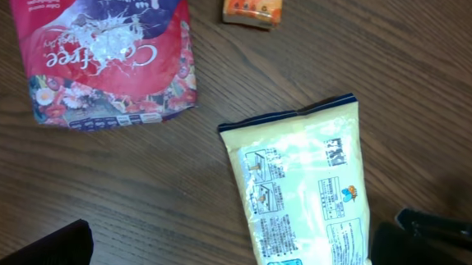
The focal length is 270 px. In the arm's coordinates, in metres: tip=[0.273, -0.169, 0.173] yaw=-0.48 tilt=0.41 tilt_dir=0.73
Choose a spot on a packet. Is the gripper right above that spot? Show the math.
Packet: pixel (308, 198)
Where the gripper would land: (198, 162)
Offset right in the picture ≈ 0.102 m
Offset up in the picture ≈ -0.030 m
Picture right, in the arm's axes = (cos(yaw), sin(yaw)) = (cos(-0.48), sin(-0.48)) = (0.887, -0.462)
Picture up, in the arm's axes = (-sin(yaw), cos(yaw)) = (0.462, 0.887)
Move = offset right × picture right + offset up × picture up = 0.102 × (0.887, -0.462) + (-0.030) × (0.462, 0.887) = (0.077, -0.074) m
Goal = tip + move = (0.273, -0.169) + (0.077, -0.074) = (0.350, -0.243) m
Distance to move = √(0.077² + (-0.074)²) = 0.107 m
Lined up (within 0.02 m)? 0.107 ≥ 0.02, so no
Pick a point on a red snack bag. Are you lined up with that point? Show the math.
Red snack bag: pixel (108, 55)
Where the gripper would land: (198, 162)
Offset right in the picture ≈ -0.071 m
Offset up in the picture ≈ 0.091 m
Picture right, in the arm's axes = (cos(yaw), sin(yaw)) = (cos(-0.48), sin(-0.48)) = (0.887, -0.462)
Picture up, in the arm's axes = (-sin(yaw), cos(yaw)) = (0.462, 0.887)
Move = offset right × picture right + offset up × picture up = -0.071 × (0.887, -0.462) + 0.091 × (0.462, 0.887) = (-0.021, 0.114) m
Goal = tip + move = (0.273, -0.169) + (-0.021, 0.114) = (0.252, -0.055) m
Distance to move = √((-0.021)² + 0.114²) = 0.116 m
Lined up (within 0.02 m)? 0.116 ≥ 0.02, so no
